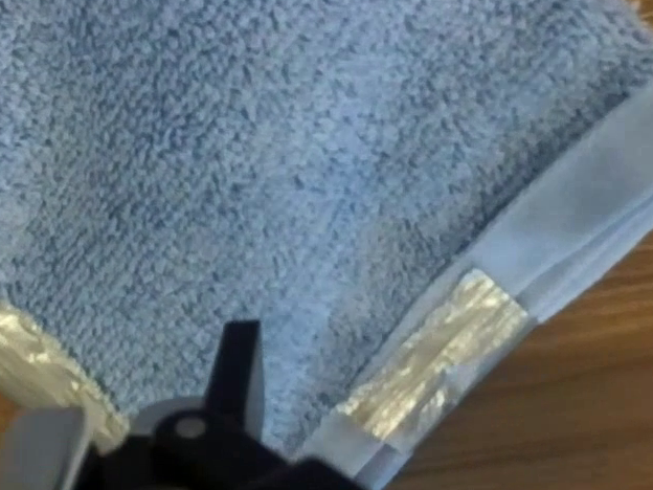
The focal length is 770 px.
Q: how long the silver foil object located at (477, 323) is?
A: ~5.1 cm
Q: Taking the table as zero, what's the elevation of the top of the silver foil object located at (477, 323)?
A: ~2.3 cm
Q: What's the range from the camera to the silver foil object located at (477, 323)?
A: ~19.5 cm
